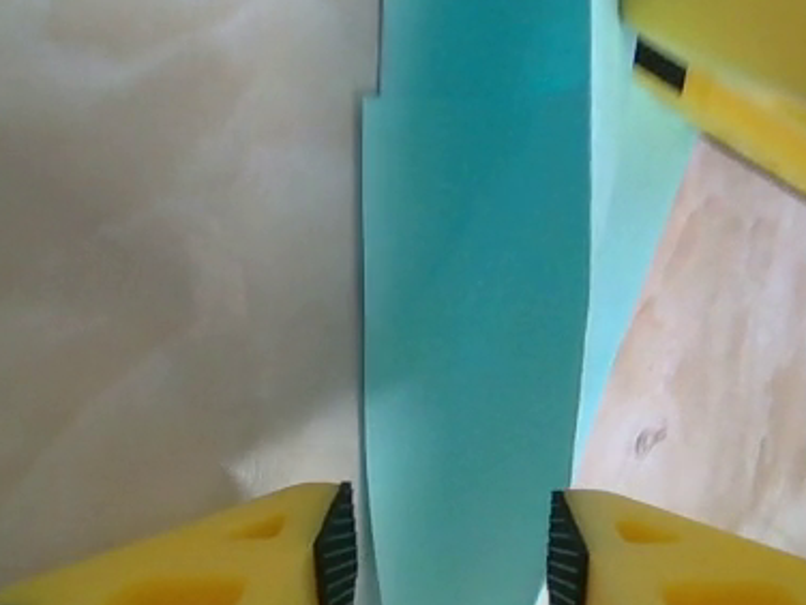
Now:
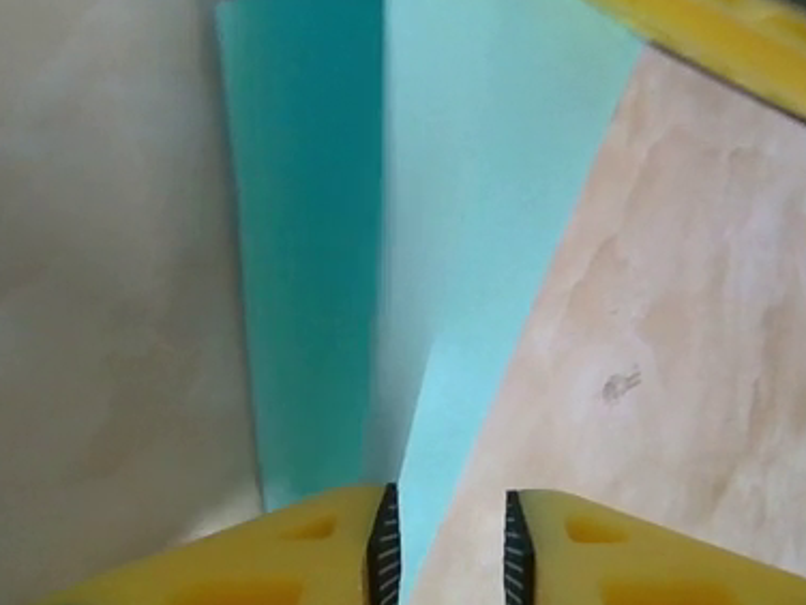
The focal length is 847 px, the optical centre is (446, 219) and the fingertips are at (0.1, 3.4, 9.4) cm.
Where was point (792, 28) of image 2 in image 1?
out of view
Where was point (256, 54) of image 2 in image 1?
[389, 144]
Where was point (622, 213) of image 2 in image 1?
[662, 276]
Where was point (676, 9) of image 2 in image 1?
[742, 117]
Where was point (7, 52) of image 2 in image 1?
[185, 123]
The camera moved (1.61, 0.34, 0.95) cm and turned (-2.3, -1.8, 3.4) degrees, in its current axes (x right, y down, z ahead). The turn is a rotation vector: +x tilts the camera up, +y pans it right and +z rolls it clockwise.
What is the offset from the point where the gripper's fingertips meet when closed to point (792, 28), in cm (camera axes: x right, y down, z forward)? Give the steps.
Same point in image 1: out of view, so can't triangulate
Estimated depth ~ 8.0 cm
Right of the camera = (x - centre x) * depth / focal length = (792 - 446) * 8.0 / 847 = 3.3 cm
Down from the camera = (y - centre y) * depth / focal length = (28 - 219) * 8.0 / 847 = -1.8 cm
From the fingertips = (right, down, depth) - fingertips = (3.3, -1.8, 8.0) - (0.1, 3.4, 9.4) = (3.2, -5.2, -1.4) cm
Between the fingers? no
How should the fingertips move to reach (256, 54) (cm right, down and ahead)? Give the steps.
Same point in image 1: (389, 144)
Lens distortion: small
With the camera's turn undone = (389, 144) rotated by (2.3, 1.8, -3.4) degrees = (410, 113)
Disparity in x = 410 - 256 = 154 px
Pixels from centre = 410 - 446 = -36 px
Depth = (focal length * move right - pixels from centre * move ahead) / disparity = (847 * 1.61 - (-36) * 0.95) / 154 = (1363.67 - (-34.2)) / 154 = 1397.87 / 154 = 9.1 cm
Right of the camera = (x - centre x) * depth / focal length = (256 - 446) * 9.1 / 847 = -2.0 cm
Down from the camera = (y - centre y) * depth / focal length = (54 - 219) * 9.1 / 847 = -1.8 cm
From the fingertips = (right, down, depth) - fingertips = (-2.0, -1.8, 9.1) - (0.1, 3.4, 9.4) = (-2.1, -5.2, -0.3) cm
Between the fingers? no
